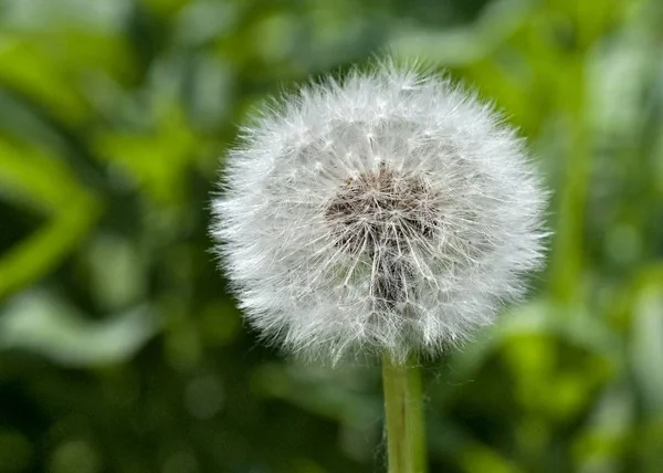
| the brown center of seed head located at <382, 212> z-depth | 21.1 cm. |
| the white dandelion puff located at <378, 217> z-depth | 21.1 cm. |
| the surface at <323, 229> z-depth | 21.4 cm. |
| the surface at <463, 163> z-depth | 21.9 cm. |
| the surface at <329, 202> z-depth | 21.7 cm. |
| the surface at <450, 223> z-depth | 21.3 cm. |
